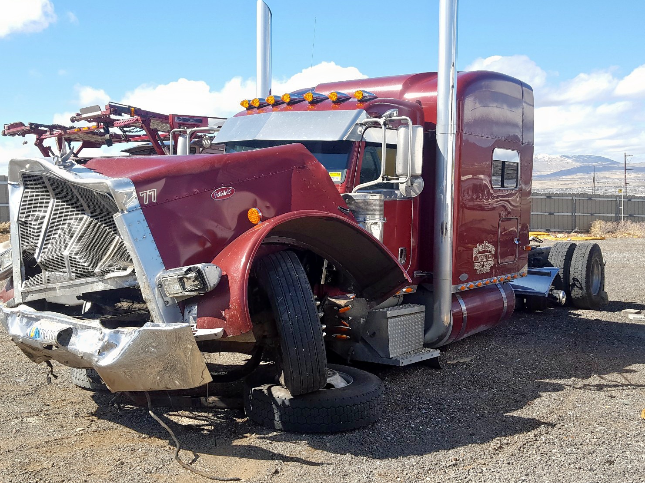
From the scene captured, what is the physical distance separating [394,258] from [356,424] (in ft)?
3.97

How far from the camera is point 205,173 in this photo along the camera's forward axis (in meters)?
3.86

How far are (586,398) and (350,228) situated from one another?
8.10ft

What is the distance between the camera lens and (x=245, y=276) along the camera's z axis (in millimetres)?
3524

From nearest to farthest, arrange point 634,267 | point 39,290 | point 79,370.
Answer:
point 39,290 → point 79,370 → point 634,267

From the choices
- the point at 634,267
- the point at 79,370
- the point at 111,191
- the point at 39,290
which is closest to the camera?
the point at 111,191

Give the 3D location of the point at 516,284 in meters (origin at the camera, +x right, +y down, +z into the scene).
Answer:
(2.65, 0.59, 8.71)

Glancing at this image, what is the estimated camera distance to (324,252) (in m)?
4.58

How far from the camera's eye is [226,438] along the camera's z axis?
13.3 ft

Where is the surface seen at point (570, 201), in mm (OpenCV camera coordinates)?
(11105, -1800, 28515)

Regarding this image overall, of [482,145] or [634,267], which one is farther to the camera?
[634,267]

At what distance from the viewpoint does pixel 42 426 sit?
14.0 ft

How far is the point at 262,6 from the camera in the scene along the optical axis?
8288mm

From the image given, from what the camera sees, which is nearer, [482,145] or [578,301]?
[482,145]

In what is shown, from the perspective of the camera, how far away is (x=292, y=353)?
12.6 feet

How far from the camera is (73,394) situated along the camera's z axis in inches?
199

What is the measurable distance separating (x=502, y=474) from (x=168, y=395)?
2267 millimetres

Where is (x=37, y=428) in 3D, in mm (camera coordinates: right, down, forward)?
(-1890, 1243, 4215)

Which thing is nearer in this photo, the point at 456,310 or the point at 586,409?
the point at 586,409

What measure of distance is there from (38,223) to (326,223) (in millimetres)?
1946

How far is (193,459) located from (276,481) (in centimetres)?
58

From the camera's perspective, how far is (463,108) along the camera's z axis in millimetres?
6103

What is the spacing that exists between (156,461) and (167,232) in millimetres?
1319
